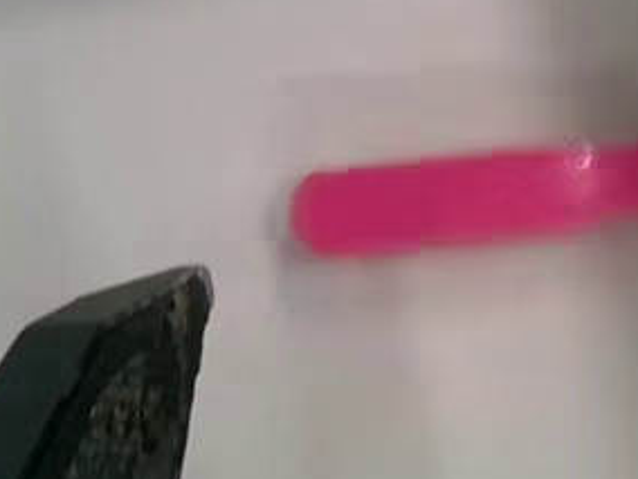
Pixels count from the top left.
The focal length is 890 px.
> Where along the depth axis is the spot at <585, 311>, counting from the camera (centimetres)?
It's 18.5 cm away.
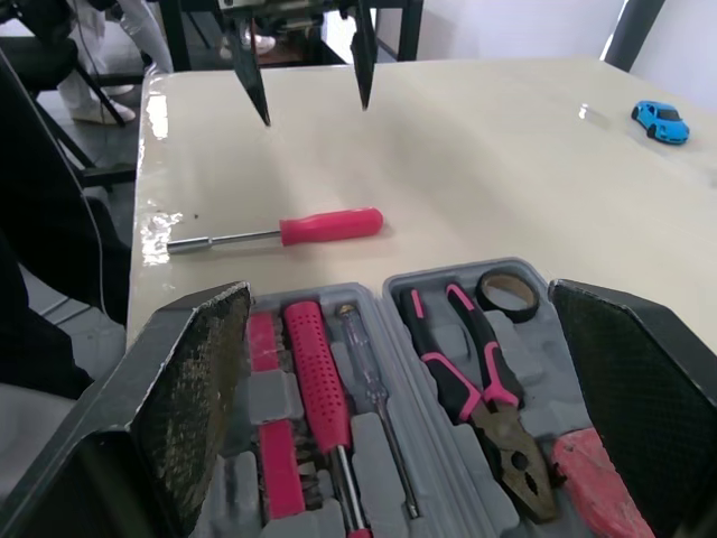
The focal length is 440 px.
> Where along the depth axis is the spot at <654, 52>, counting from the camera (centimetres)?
It's 76.5 cm away.
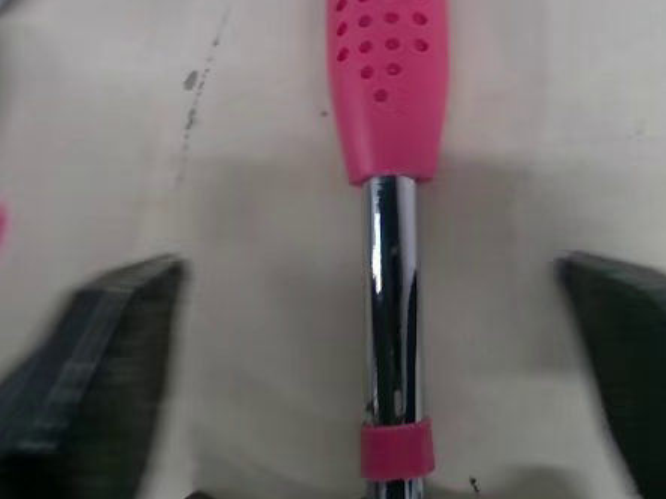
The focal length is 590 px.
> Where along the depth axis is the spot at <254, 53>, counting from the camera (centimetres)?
It's 11.3 cm away.
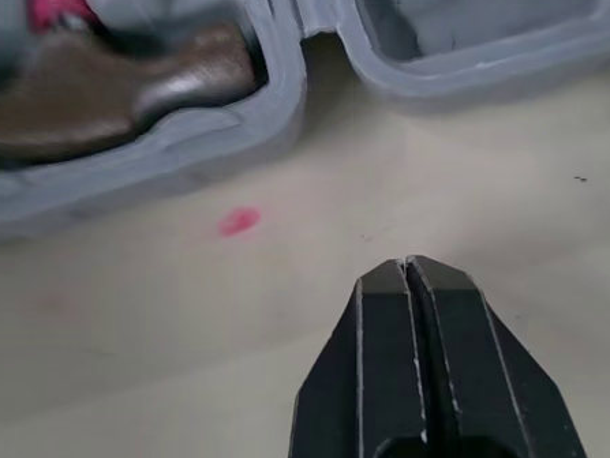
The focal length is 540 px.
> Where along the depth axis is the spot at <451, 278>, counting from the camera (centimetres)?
It's 8.8 cm away.
